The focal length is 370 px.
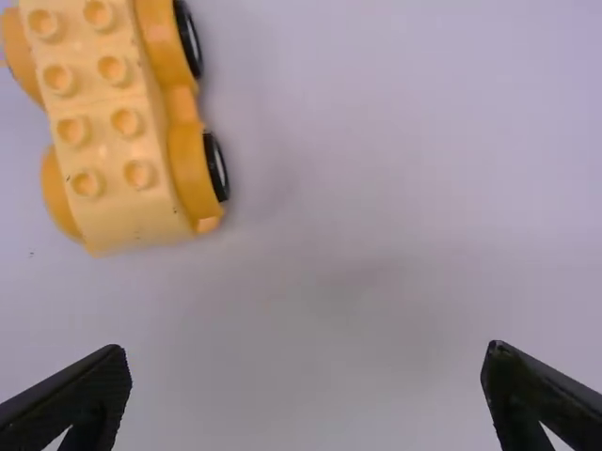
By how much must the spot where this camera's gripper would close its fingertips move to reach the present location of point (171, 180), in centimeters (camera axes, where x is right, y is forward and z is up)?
(-4.2, 2.3, 5.1)

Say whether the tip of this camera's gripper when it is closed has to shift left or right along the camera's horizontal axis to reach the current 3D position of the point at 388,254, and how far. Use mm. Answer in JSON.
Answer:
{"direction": "right", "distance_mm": 37}

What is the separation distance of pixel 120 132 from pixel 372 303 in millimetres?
119

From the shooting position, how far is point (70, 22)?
11.1cm

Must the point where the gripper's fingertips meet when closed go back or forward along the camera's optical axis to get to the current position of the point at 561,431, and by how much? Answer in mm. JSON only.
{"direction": "back", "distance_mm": 28}

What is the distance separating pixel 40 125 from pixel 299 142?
0.340 feet

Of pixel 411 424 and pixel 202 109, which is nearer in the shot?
pixel 202 109

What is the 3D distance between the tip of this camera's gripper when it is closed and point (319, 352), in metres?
0.07

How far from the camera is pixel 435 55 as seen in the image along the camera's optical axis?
6.07 inches

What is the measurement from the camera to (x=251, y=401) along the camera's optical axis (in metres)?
0.17

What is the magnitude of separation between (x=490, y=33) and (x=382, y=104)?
0.182 ft

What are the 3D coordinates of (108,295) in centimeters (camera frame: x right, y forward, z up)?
(-8.2, 15.6, -2.8)

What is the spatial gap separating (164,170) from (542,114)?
0.16m

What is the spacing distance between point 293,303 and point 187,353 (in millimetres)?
51

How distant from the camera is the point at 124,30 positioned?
0.11 metres

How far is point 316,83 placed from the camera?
0.15 meters

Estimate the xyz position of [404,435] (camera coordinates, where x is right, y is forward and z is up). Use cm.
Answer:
(4.9, 17.3, -9.8)

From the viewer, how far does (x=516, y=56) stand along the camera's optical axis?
6.18 inches

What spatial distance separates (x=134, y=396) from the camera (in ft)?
0.53

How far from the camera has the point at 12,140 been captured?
0.15 metres

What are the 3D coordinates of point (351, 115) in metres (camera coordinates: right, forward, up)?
(0.021, 0.154, 0.048)

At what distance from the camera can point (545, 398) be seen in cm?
7.1

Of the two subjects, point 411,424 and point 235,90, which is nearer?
point 235,90

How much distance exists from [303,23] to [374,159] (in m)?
0.06
